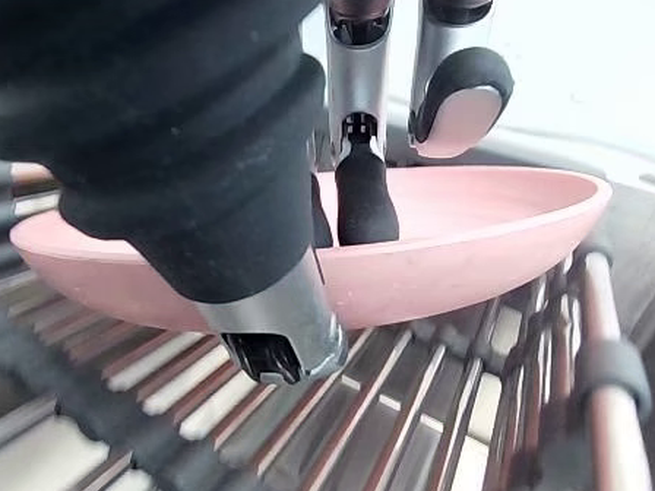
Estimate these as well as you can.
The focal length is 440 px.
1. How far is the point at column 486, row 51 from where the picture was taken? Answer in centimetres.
Roughly 12.2 centimetres.
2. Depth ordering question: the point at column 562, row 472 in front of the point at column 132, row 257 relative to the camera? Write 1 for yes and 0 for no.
0
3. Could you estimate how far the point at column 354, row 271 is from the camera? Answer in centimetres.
10.2 centimetres.
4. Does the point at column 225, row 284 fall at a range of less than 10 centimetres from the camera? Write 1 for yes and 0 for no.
1
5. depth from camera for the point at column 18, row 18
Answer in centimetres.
Roughly 4.0 centimetres.
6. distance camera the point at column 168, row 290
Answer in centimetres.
Approximately 10.5 centimetres.
